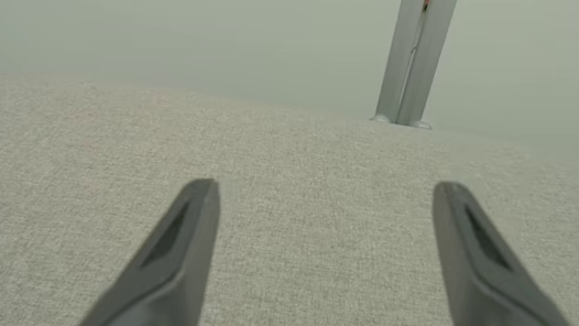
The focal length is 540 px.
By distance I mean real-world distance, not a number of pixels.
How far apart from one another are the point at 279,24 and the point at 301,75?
0.081 meters

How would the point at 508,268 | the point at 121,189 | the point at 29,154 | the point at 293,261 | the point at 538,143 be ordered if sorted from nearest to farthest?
the point at 508,268 → the point at 293,261 → the point at 121,189 → the point at 29,154 → the point at 538,143

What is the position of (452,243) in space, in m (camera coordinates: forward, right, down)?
(0.091, 0.028, 0.014)

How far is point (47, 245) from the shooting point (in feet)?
0.925

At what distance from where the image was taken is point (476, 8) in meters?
0.745

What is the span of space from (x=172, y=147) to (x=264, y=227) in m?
0.110

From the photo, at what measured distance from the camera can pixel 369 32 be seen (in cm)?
76.3

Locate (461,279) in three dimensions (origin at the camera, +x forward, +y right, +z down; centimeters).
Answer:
(8.4, 2.7, 1.8)

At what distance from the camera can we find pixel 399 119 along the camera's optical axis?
2.718 feet

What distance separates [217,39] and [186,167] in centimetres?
45.1

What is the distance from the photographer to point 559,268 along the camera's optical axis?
0.315 meters

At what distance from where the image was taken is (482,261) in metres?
0.082

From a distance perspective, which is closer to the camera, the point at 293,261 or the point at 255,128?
the point at 293,261

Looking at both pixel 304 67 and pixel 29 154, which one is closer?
pixel 29 154

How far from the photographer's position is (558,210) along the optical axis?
37.6 cm

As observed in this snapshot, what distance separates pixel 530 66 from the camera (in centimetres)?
78.2

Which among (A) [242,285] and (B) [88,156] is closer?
(A) [242,285]

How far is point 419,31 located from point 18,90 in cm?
53.1

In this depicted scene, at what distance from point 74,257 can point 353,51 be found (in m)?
0.581

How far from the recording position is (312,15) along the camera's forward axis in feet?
2.475

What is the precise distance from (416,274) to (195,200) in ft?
0.727

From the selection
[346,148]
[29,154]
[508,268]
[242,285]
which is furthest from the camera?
[346,148]

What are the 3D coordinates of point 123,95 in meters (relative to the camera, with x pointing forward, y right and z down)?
(0.465, -0.141, -0.058)
